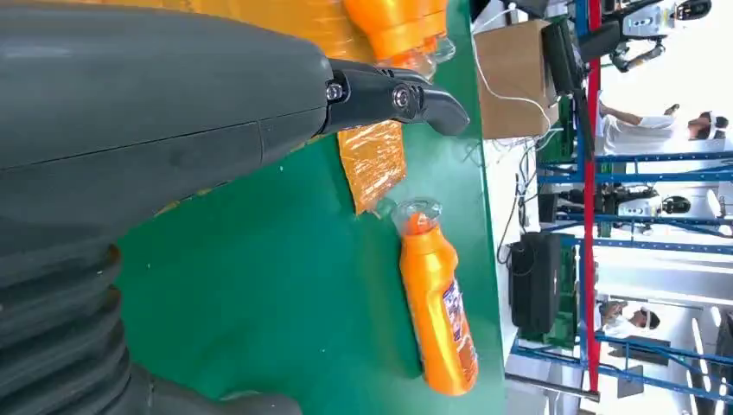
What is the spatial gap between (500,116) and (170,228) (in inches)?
26.03

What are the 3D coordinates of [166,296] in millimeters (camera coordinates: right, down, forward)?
(-139, 58, 249)

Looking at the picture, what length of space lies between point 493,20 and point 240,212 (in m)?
0.685

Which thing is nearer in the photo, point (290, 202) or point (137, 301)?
point (137, 301)

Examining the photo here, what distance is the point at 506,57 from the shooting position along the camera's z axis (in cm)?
70.7

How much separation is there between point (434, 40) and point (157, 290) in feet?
1.297

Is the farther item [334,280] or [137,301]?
[334,280]

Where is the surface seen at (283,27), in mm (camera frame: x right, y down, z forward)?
(-81, -168, 339)

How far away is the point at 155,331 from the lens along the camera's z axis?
0.243 meters

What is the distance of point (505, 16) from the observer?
75.9 cm

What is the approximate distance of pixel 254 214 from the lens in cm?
30.7

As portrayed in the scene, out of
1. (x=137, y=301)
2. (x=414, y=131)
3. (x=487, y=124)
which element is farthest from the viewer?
(x=487, y=124)

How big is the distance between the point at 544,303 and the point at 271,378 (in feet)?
2.855

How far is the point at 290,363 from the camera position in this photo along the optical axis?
1.135ft

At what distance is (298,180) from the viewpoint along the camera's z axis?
0.347 meters

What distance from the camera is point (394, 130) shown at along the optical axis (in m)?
0.460

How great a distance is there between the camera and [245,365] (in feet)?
0.996

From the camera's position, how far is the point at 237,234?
0.294 m

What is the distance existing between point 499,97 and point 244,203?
59.7 centimetres

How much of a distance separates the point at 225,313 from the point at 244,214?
7.8 cm

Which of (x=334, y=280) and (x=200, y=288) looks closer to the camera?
(x=200, y=288)

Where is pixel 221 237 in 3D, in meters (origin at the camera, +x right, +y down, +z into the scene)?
(-0.115, 0.021, 0.283)

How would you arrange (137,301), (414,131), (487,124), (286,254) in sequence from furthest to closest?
(487,124)
(414,131)
(286,254)
(137,301)
